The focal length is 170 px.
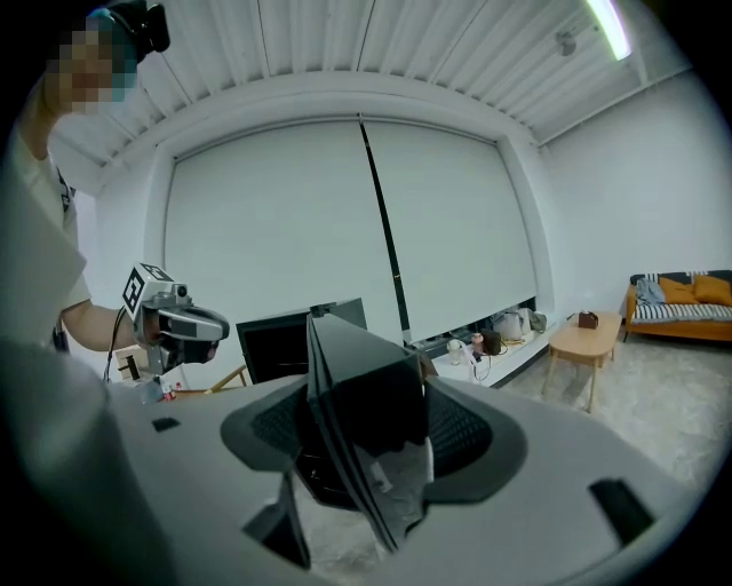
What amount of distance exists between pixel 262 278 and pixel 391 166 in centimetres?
131.5

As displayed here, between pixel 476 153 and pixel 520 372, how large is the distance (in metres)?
2.387

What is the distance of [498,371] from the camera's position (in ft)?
3.876

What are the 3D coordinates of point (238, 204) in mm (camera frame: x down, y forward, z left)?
(-647, 994, 947)

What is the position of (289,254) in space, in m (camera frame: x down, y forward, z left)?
(-0.262, 1.089, 0.534)

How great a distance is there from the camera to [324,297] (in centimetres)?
114.3

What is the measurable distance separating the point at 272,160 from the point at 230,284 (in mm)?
987

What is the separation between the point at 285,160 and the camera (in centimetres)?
106.0

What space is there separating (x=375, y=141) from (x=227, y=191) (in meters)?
1.269

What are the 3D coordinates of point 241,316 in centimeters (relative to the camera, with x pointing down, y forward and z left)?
(15.6, 101.5, 86.5)

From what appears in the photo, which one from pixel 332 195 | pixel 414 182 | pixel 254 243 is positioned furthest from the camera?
pixel 414 182

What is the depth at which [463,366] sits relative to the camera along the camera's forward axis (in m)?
1.156

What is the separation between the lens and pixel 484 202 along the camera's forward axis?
4.697ft

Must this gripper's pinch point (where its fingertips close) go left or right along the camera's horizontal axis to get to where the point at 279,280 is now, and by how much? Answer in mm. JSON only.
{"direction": "left", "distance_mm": 590}

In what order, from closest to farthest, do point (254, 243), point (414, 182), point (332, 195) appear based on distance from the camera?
1. point (254, 243)
2. point (332, 195)
3. point (414, 182)

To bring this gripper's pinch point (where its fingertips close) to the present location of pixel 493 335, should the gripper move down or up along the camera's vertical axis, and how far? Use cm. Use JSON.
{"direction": "down", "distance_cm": 27.5}

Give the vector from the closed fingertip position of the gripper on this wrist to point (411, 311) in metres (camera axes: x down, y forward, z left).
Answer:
(0.082, 1.137, -0.315)

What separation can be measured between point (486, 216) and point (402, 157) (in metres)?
0.987

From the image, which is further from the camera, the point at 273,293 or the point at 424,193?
the point at 424,193

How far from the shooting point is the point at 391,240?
1221 millimetres

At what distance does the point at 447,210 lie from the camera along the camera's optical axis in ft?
4.351

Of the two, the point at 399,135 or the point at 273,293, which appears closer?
the point at 273,293

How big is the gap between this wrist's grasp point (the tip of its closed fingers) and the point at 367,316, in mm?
1108

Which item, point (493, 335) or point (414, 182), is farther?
point (414, 182)

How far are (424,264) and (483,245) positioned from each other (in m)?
0.692

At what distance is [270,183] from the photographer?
104.3 cm

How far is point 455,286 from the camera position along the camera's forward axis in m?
1.329
